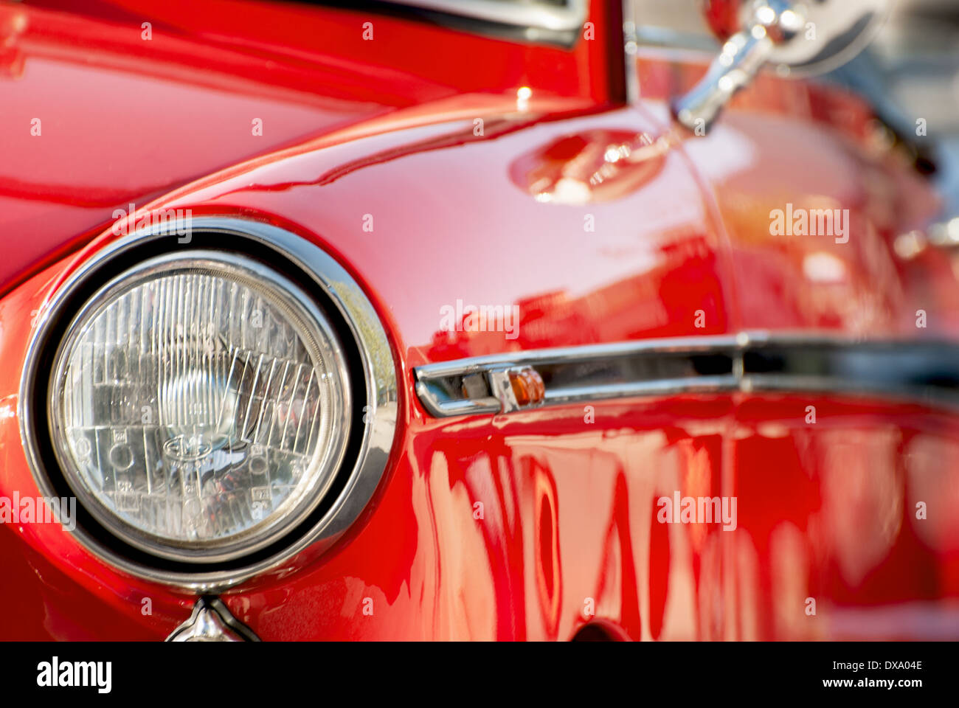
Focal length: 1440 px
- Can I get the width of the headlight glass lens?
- 0.178 metres
